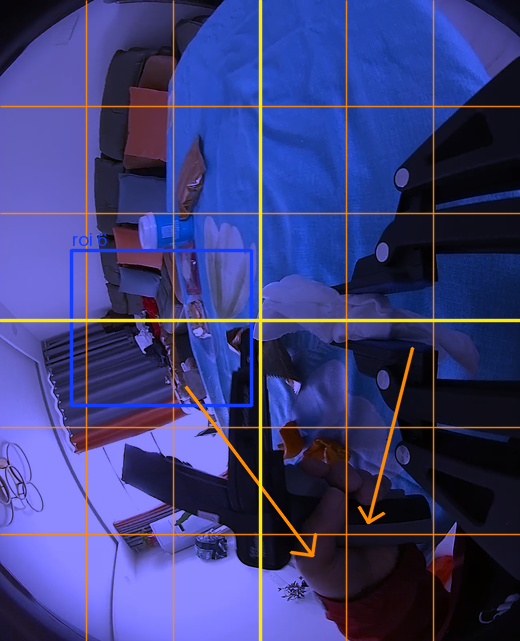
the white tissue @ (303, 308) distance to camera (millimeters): 107
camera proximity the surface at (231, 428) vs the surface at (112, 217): surface at (231, 428)
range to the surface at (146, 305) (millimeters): 2476
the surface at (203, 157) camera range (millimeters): 256
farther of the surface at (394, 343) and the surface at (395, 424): surface at (395, 424)
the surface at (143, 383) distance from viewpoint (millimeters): 3410
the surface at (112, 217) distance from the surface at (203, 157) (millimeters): 1757
